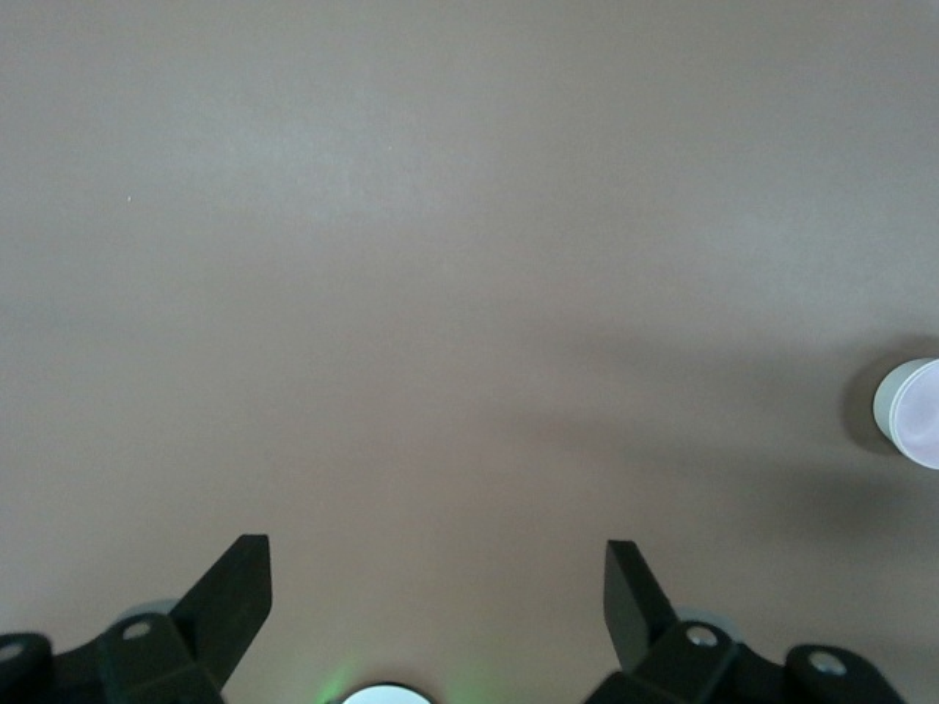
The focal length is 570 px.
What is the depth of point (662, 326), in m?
0.614
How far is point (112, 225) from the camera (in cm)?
61.2
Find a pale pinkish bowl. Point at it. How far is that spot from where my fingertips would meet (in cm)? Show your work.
Where the fingertips would meet: at (438, 573), depth ≈ 16.4 cm
Pale pinkish bowl: at (913, 411), depth ≈ 60.2 cm
Ahead = object depth - fingertip depth = 60.2 - 16.4 = 43.8 cm
Right of the fingertips ≈ 48.0 cm
Down from the fingertips ≈ -0.6 cm
Distance = √(ahead² + right² + down²) = √(43.8² + 48.0² + (-0.6)²) = 65.0 cm
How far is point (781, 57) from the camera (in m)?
0.561
